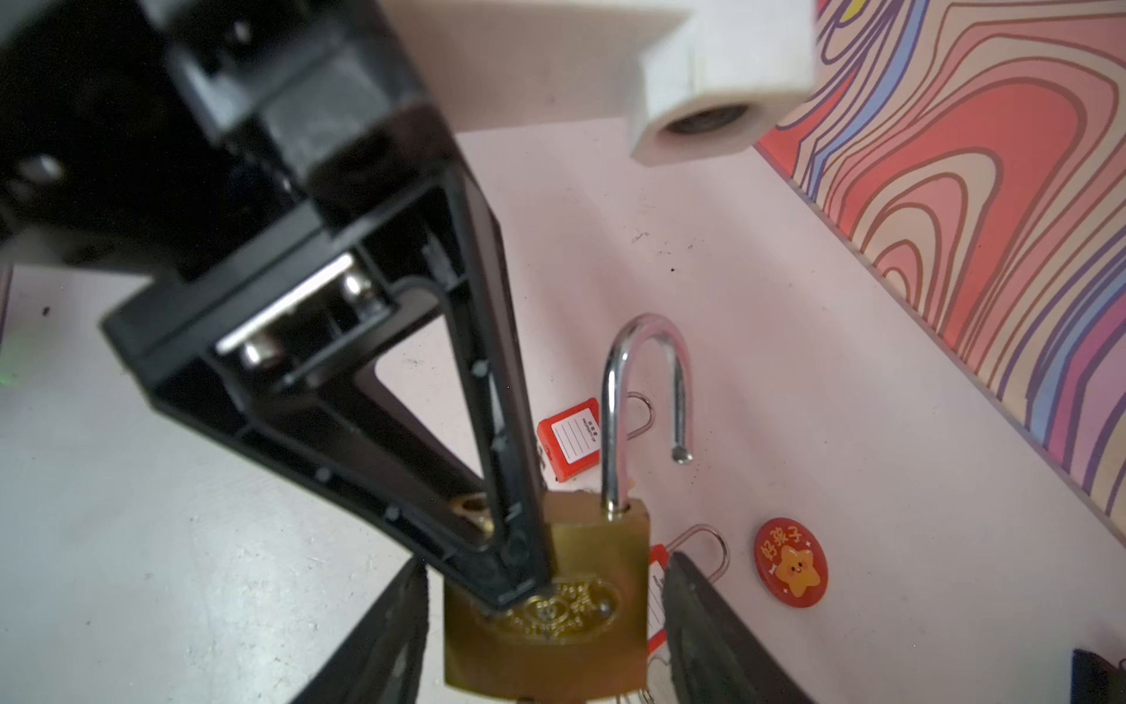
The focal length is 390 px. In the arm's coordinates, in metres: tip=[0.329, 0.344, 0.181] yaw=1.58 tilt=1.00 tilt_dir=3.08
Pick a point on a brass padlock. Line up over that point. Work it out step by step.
Brass padlock: at (565, 649)
Spot straight below the gripper: (536, 575)
Error right in the image ≈ 0.008 m
Error up in the image ≈ -0.015 m
Image right, in the arm's axes = (cos(yaw), sin(yaw)) = (cos(1.58), sin(1.58)) = (-0.009, 1.000)
Image up, in the arm's axes = (-sin(yaw), cos(yaw)) = (-1.000, -0.009)
Move = error right × image right + error up × image up = 0.008 × (-0.009, 1.000) + (-0.015) × (-1.000, -0.009) = (0.015, 0.008) m
New position = tip + move = (0.329, 0.344) + (0.015, 0.008) = (0.344, 0.352) m
Distance to move = √(0.015² + 0.008²) = 0.017 m
Lined up before the move (within 0.02 m)? 0.017 < 0.02, so yes
